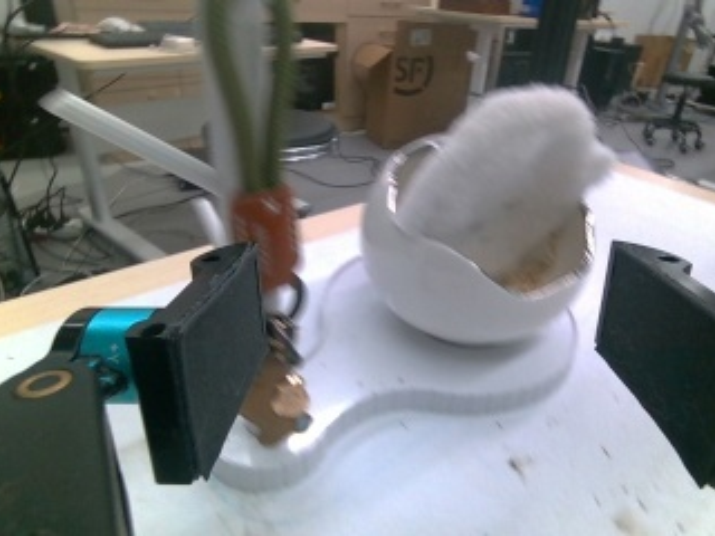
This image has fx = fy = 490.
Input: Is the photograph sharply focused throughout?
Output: No, the image is rather soft, and several items show noticeable blur.
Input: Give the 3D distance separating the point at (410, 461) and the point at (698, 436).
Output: Around 0.18 metres.
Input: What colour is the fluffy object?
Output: The fluffy object is white.
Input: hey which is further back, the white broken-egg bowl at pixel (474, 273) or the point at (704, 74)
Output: The point at (704, 74).
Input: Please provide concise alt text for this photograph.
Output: Black gripper jaws frame a tabletop holding a cracked-egg-shaped container with a fluffy object inside, beside a hanging strap with metal attachments.
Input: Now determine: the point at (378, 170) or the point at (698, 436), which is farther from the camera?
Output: The point at (378, 170).
